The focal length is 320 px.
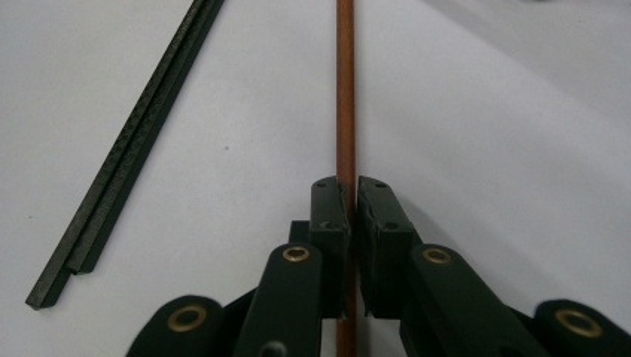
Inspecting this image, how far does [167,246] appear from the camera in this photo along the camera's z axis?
11.1 centimetres

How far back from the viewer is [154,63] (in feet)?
0.452

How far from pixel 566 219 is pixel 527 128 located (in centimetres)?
3.3

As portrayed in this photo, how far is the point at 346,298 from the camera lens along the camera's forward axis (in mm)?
85

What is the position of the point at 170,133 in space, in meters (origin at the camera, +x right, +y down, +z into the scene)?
(-0.057, -0.018, 0.126)

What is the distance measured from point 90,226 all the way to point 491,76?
6.17 inches

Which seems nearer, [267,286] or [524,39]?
[267,286]

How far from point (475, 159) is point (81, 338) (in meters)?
0.144

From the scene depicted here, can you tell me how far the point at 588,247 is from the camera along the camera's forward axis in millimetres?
100

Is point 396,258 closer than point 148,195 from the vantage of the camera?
Yes

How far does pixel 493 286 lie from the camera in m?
0.099

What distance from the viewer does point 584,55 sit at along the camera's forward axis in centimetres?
12.3

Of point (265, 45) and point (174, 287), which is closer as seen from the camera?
point (174, 287)

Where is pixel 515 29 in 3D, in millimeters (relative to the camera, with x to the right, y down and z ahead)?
(81, -60, 129)

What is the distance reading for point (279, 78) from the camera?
5.10 inches

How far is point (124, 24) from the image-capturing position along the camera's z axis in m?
0.146

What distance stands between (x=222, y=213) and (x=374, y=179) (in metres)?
0.054
